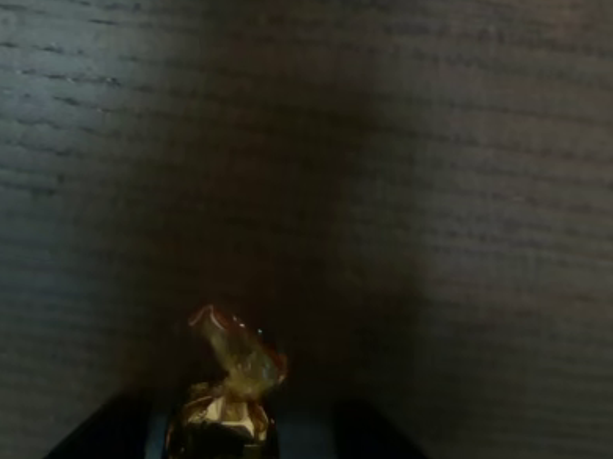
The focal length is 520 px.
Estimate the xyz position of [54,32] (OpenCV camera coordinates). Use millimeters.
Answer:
(-39, -30, 75)

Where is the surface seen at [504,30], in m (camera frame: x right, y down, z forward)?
(0.030, -0.031, 0.084)

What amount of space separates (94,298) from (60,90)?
3.6cm

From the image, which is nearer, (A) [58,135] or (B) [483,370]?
(A) [58,135]

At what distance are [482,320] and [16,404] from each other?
88 mm

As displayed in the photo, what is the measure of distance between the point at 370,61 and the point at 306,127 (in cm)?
1.4

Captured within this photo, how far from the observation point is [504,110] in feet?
0.288

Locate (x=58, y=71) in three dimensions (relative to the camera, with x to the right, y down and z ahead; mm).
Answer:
(-39, -25, 77)

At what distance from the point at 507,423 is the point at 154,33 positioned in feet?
0.317

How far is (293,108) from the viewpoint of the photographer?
0.272ft

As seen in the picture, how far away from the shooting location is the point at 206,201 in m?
0.085

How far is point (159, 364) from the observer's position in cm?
9.2

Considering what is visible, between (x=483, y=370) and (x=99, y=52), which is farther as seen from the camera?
(x=483, y=370)

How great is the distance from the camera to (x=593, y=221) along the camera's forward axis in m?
0.095

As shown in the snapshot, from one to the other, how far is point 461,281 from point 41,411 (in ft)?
0.268

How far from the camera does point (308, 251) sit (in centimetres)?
9.0

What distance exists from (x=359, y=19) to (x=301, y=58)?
0.034 ft

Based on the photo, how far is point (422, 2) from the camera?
81 millimetres

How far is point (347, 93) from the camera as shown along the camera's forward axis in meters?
0.083

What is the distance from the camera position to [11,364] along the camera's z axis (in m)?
0.088
